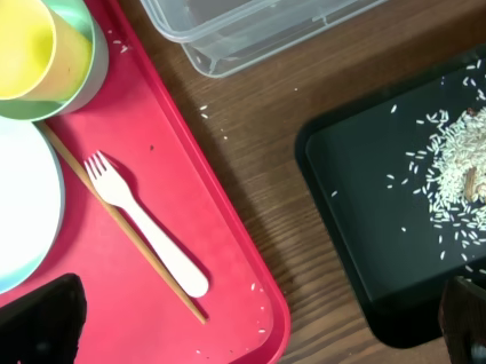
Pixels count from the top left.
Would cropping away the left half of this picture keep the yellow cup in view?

No

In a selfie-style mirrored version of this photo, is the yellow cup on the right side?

Yes

